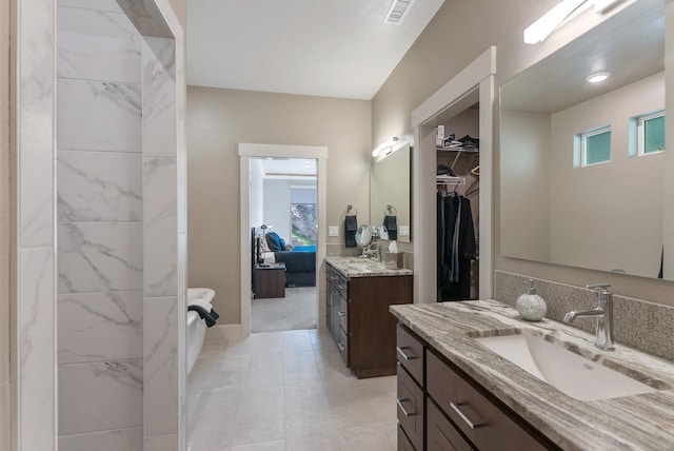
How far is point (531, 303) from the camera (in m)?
1.237
